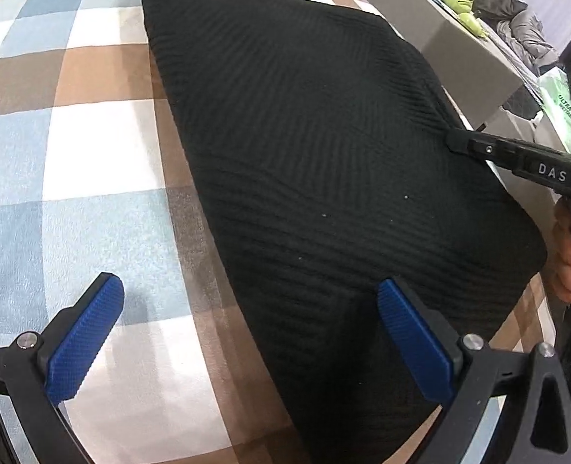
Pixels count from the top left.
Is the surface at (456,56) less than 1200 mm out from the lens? yep
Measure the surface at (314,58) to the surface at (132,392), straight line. 246 mm
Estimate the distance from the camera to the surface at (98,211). 134 mm
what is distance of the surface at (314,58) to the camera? 206 mm
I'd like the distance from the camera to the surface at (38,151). 127 mm
